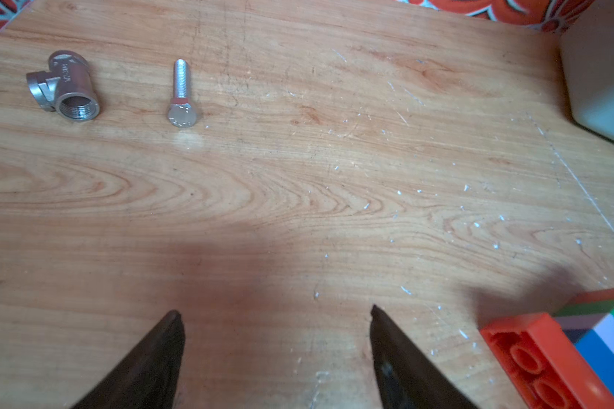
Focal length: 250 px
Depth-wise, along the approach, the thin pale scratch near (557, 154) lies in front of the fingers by 16 cm.
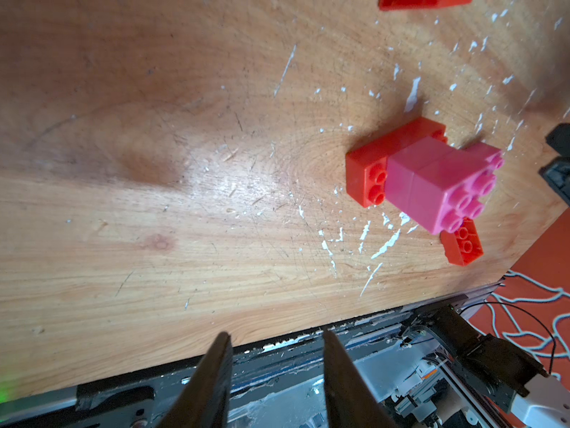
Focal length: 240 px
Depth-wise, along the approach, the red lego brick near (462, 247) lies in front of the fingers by 16 cm.
